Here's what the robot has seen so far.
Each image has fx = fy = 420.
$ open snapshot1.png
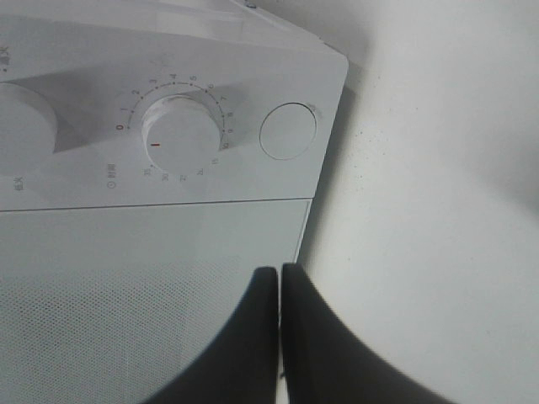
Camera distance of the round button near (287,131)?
Approx. 0.235 m.
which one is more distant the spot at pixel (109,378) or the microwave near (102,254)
The spot at pixel (109,378).
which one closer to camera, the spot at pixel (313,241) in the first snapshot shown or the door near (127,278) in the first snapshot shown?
The door near (127,278) in the first snapshot shown.
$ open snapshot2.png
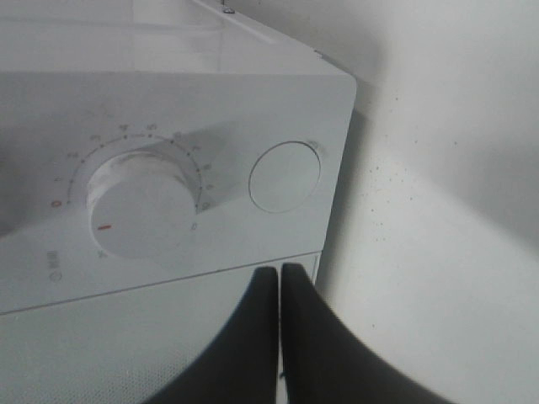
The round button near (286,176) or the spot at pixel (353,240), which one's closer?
The round button near (286,176).
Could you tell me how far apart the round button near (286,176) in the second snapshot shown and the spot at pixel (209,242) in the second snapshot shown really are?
Approx. 0.043 m.
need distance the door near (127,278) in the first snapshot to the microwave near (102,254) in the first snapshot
Approx. 0.023 m.
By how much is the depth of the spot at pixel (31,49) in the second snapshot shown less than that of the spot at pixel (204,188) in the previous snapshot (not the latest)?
0.093 m.
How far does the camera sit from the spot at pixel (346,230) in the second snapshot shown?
Approx. 0.214 m.
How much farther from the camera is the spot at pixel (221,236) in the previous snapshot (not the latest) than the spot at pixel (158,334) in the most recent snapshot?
0.061 m.
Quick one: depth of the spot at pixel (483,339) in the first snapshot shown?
Approx. 0.160 m.
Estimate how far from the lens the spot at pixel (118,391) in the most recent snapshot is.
Approx. 0.195 m.
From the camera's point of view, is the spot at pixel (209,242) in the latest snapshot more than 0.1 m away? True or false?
True.
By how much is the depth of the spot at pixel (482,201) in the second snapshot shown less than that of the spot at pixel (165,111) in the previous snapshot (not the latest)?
0.052 m.
